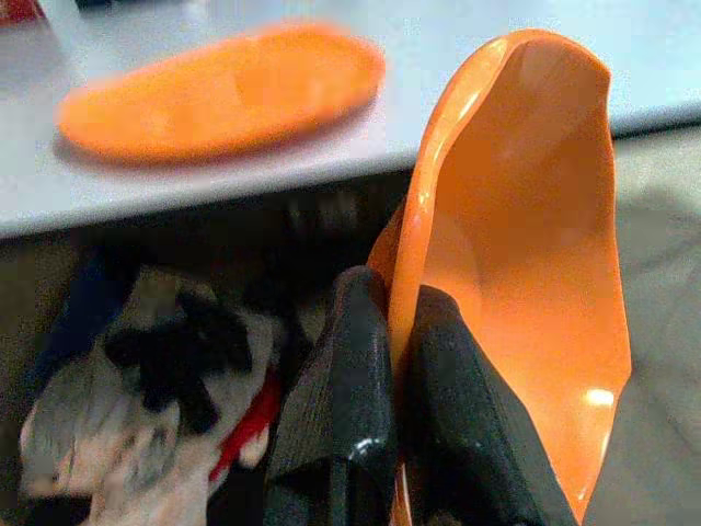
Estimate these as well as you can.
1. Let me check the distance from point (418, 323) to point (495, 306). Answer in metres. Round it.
About 0.13 m.
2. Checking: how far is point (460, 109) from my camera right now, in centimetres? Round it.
About 8 cm.
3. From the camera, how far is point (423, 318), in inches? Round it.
About 3 in.
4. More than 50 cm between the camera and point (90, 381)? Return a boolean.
True
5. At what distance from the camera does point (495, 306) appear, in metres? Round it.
About 0.19 m.
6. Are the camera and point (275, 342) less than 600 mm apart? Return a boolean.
False
